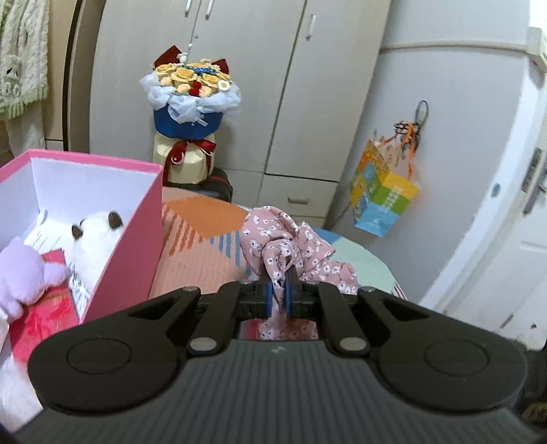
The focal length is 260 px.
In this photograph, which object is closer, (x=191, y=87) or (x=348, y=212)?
(x=191, y=87)

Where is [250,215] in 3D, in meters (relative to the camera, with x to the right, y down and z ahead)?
(-0.017, 0.004, 0.173)

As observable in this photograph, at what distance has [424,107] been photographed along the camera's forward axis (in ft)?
2.096

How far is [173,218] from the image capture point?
0.358 metres

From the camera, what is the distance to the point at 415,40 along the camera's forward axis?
65.4 centimetres

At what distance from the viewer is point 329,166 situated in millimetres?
1051

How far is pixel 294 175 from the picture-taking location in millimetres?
1035

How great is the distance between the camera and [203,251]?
31.6 centimetres

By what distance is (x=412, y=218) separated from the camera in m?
0.662

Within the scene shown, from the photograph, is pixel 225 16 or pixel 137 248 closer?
pixel 137 248

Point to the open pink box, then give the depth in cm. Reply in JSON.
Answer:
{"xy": [136, 239], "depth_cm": 17.7}

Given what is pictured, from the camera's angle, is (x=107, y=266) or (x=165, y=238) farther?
(x=165, y=238)

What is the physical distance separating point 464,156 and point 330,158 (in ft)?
1.952

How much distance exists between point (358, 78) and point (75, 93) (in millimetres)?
1160

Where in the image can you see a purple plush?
[24,273]

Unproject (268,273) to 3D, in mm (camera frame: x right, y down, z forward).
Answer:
(-4, 35, 138)

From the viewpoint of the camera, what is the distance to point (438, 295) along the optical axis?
0.579m

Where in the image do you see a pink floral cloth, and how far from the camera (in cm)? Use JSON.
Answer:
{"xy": [287, 246], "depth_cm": 15.0}

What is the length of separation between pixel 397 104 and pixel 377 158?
268 mm

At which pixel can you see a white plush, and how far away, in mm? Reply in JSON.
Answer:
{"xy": [95, 239], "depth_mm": 185}

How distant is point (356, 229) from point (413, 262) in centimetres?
35.7
